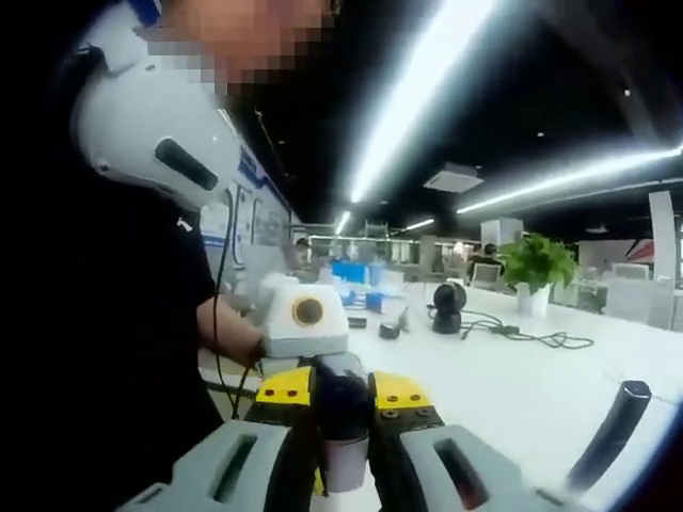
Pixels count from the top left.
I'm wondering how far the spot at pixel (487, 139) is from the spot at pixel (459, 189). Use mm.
approximately 1598 mm

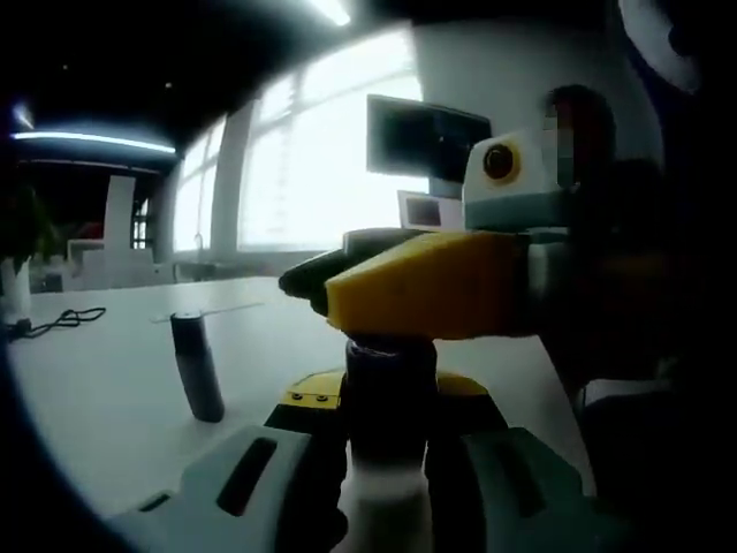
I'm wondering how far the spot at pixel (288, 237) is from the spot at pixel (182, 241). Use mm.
approximately 2292 mm

